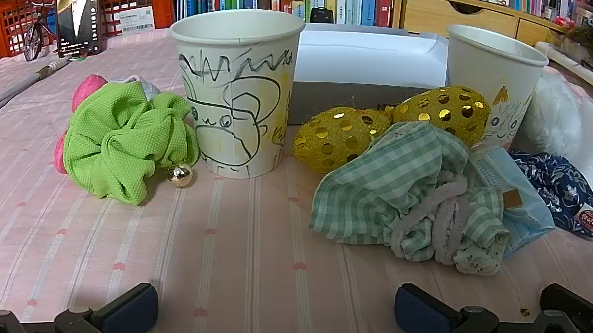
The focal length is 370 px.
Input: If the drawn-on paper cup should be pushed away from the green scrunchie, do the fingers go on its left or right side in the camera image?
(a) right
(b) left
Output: (b) left
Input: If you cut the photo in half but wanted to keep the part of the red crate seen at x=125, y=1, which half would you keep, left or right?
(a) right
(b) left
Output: (b) left
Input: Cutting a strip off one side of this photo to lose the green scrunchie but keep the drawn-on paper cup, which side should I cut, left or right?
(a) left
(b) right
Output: (a) left
